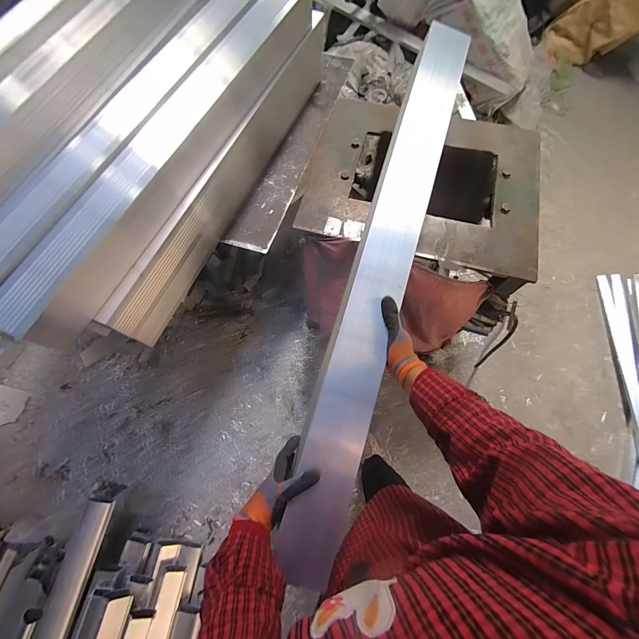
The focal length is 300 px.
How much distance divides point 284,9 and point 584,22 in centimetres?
212.3

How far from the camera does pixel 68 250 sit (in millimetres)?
570

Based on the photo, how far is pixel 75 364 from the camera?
1.346 meters

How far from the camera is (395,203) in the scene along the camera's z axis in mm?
606

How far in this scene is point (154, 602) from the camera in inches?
37.98

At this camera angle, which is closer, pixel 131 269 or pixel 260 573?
pixel 260 573

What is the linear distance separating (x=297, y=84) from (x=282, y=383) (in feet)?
3.682

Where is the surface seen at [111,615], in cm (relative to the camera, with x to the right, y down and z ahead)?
(-59.8, 85.0, 86.6)

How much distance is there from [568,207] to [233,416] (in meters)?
1.941

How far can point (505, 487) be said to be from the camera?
32.8 cm

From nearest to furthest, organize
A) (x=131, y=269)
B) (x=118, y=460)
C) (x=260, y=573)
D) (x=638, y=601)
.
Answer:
(x=638, y=601), (x=260, y=573), (x=131, y=269), (x=118, y=460)

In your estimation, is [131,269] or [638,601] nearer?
[638,601]

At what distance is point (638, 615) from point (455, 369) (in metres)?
1.257

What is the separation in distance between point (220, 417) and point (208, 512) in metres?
0.352

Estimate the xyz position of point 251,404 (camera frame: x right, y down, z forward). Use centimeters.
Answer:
(-29.4, 36.9, 131.0)

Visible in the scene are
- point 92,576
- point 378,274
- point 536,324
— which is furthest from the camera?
point 536,324

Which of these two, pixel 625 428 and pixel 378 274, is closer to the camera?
pixel 378 274

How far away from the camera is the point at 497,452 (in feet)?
1.128

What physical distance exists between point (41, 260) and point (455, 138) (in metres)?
1.015

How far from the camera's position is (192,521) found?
115.7cm

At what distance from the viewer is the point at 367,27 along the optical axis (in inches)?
64.70

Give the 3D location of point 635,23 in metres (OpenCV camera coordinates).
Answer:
(1.766, -1.652, 1.687)

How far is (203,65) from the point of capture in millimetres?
766
